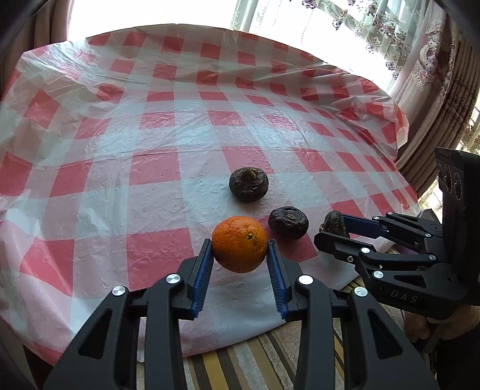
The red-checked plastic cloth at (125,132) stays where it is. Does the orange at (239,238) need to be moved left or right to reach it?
left
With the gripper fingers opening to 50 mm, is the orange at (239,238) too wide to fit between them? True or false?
false
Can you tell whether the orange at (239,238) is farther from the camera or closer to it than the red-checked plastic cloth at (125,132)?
closer
